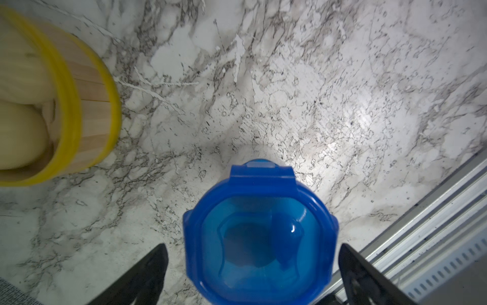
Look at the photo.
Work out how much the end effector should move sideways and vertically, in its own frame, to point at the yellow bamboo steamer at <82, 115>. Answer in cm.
It's 16.4 cm left and 4.6 cm up in the gripper's frame.
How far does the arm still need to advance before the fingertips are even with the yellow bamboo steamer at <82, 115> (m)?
Close to 0.104 m.
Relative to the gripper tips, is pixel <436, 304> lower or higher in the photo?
In the photo, pixel <436, 304> appears lower than the gripper tips.
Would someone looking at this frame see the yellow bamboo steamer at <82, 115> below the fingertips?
No.
